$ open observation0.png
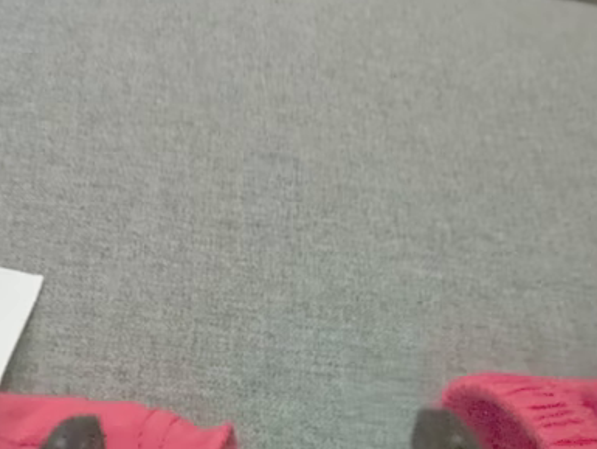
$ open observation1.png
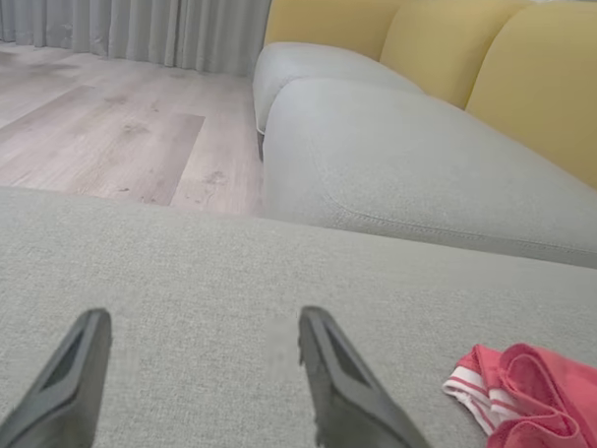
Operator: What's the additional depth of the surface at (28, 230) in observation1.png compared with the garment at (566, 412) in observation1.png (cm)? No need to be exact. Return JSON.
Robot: {"answer_cm": 13}
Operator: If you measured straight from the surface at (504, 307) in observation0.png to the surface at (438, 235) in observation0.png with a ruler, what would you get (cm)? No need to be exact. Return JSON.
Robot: {"answer_cm": 3}
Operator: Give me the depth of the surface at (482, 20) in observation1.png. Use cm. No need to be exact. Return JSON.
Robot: {"answer_cm": 173}
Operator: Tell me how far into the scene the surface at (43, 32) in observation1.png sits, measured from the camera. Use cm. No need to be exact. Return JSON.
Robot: {"answer_cm": 343}
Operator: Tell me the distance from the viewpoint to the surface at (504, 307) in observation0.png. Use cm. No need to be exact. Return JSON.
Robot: {"answer_cm": 20}
